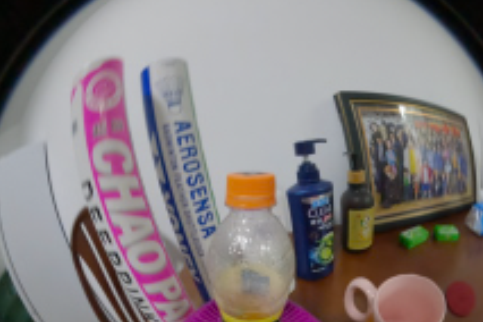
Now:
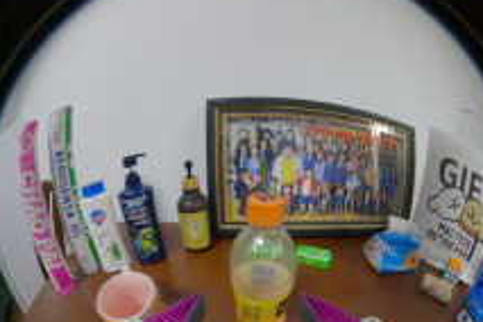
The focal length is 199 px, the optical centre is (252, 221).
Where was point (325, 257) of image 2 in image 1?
[455, 231]
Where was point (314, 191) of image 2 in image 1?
[430, 178]
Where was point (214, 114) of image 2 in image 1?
[350, 107]
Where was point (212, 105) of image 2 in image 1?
[347, 98]
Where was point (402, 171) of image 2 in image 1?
[466, 154]
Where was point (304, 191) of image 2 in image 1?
[425, 179]
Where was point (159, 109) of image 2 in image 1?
[273, 102]
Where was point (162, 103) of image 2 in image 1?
[274, 94]
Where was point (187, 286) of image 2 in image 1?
hidden
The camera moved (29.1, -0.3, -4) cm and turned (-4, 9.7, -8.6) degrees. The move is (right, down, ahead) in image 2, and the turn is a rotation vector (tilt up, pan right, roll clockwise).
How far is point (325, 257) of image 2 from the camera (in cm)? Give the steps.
Match in image 1: (455, 231)
Lens distortion: too large to triangulate
Depth by eye ≈ 40.1 cm
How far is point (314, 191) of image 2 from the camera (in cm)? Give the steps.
Match in image 1: (430, 178)
Lens distortion: too large to triangulate
Depth by eye ≈ 48.3 cm
